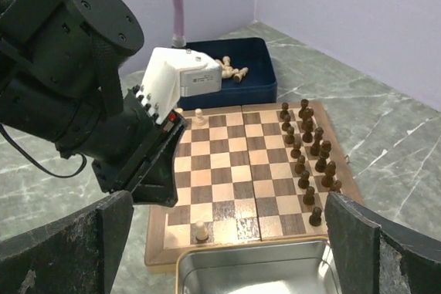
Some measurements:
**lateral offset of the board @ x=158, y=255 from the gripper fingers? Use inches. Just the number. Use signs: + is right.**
-3.7

